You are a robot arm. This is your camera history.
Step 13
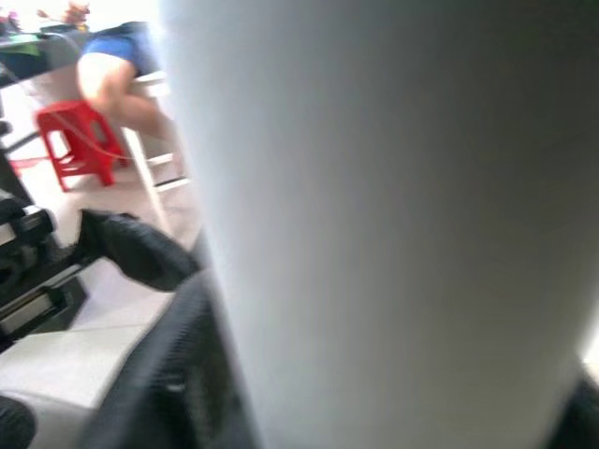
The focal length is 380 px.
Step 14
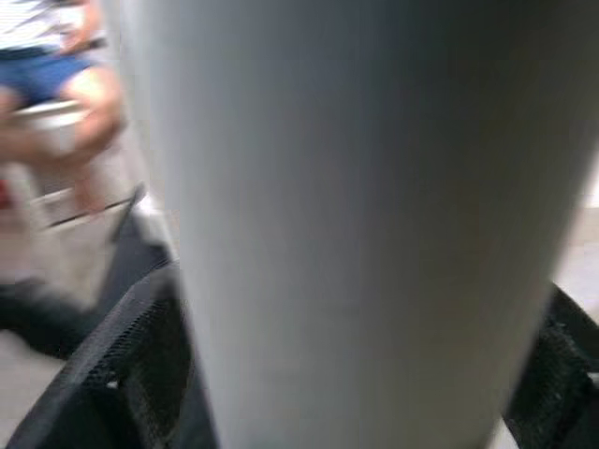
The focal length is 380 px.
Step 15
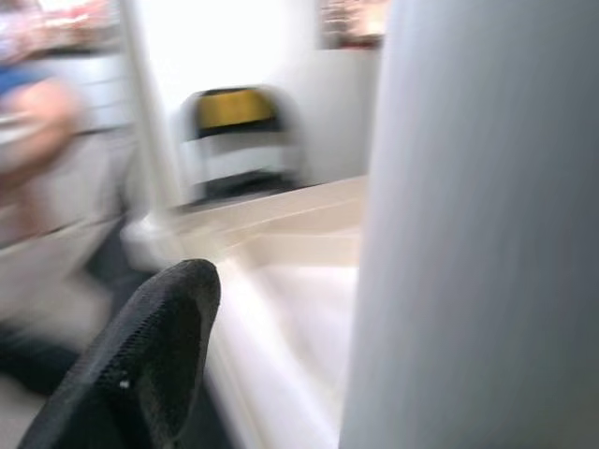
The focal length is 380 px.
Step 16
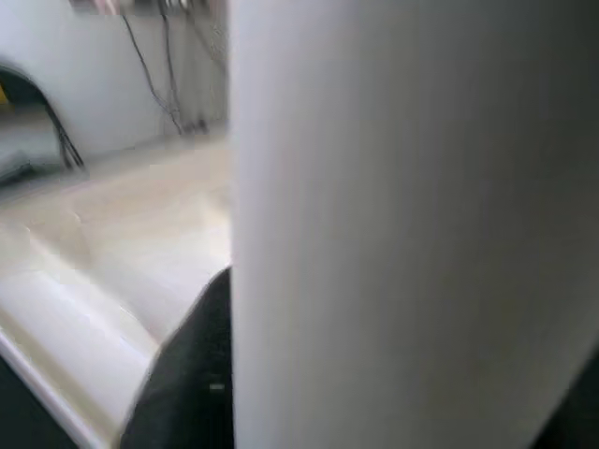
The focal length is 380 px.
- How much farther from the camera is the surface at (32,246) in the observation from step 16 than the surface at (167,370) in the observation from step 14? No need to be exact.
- 182 mm
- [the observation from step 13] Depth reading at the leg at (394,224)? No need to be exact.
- approximately 49 mm
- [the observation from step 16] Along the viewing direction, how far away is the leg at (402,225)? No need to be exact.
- approximately 45 mm
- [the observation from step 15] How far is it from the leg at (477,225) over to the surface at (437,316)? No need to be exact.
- approximately 17 mm
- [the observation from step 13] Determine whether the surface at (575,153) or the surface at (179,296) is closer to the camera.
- the surface at (575,153)
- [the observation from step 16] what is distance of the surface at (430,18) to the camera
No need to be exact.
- approximately 39 mm
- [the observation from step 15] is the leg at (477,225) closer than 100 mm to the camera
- yes
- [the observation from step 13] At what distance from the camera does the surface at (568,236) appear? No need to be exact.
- approximately 52 mm
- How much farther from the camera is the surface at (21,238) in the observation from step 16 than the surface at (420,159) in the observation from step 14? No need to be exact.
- 216 mm
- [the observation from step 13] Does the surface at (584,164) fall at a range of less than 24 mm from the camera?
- no
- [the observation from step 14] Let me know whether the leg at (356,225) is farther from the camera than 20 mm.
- yes
